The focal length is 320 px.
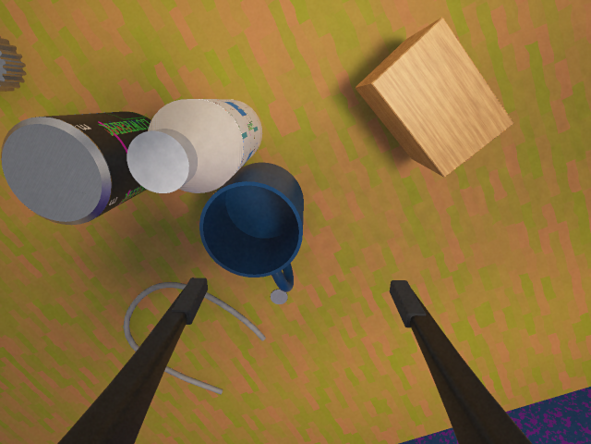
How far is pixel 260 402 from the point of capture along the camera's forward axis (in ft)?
1.415

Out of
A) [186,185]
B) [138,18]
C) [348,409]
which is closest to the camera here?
[186,185]

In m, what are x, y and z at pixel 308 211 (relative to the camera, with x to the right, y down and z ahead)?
(0.014, -0.011, 0.331)

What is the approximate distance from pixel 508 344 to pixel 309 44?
40.2 centimetres

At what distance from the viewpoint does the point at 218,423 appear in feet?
1.471

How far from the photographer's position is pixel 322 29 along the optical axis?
271 mm

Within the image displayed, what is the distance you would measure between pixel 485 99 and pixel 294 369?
14.12 inches

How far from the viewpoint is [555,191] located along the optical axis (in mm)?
314

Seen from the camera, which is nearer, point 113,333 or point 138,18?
point 138,18

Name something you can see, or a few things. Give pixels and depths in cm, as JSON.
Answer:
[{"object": "mug", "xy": [256, 223], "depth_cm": 33.3}, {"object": "bottle", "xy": [199, 148], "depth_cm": 17.0}, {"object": "block", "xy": [435, 100], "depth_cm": 21.5}, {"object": "coin", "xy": [279, 296], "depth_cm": 36.7}, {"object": "can", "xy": [72, 164], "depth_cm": 20.8}]

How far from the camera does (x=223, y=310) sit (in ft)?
1.243

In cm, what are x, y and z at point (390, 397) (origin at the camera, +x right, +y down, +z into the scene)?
(12.5, 23.1, 42.0)

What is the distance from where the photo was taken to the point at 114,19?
0.899 ft

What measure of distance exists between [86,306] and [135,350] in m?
0.079

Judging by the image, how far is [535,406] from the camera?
525 millimetres

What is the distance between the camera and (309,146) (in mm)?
307

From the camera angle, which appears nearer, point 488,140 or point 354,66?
point 488,140

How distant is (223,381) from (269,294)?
0.496ft
